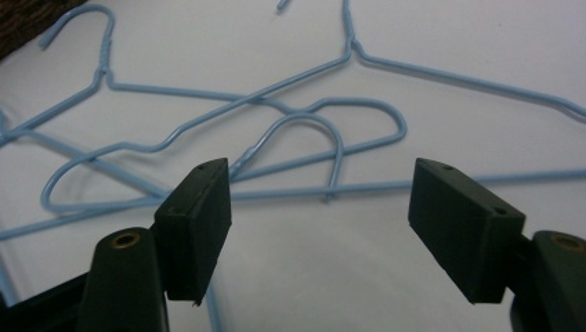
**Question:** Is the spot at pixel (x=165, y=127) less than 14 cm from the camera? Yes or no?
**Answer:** no

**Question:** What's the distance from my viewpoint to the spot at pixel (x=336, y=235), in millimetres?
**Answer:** 169 mm

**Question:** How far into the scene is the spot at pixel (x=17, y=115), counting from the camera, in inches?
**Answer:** 8.7 in

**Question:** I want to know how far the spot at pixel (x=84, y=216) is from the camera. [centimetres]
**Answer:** 18.5 cm

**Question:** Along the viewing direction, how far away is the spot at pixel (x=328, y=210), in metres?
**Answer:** 0.175 m

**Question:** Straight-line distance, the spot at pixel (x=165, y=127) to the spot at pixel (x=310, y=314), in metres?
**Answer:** 0.151 m

